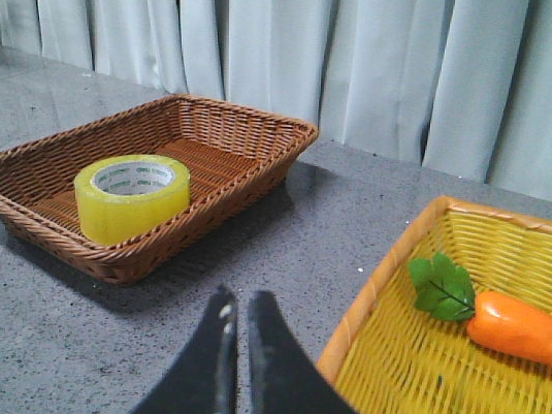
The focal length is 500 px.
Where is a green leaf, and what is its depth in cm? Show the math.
Location: (442, 283)
Edges: (437, 253), (448, 319)
Size in the image = √((448 − 437)² + (319 − 253)²) = 67 px
Physical size ≈ 5.0 cm
Depth = focal length × physical size / size in the image = 500 × 5.0 / 67 = 37.3 cm
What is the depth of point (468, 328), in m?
0.375
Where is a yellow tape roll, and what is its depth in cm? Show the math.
Location: (121, 212)
Edges: (77, 205), (188, 190)
Size in the image = √((188 − 77)² + (205 − 190)²) = 112 px
Physical size ≈ 10.4 cm
Depth = focal length × physical size / size in the image = 500 × 10.4 / 112 = 46.4 cm
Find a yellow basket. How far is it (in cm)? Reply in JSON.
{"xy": [432, 389], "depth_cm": 33.7}
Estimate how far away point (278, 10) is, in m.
0.708
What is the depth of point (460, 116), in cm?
61.1
